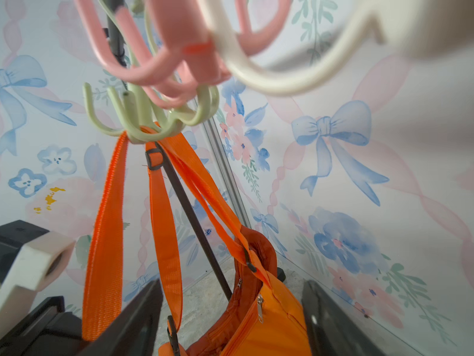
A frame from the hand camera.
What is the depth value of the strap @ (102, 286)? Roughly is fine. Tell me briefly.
About 16cm from the camera.
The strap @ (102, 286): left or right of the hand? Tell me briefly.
Left, no doubt.
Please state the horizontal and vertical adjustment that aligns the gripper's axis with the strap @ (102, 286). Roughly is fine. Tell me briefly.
The gripper should go 11cm left and 6cm down.
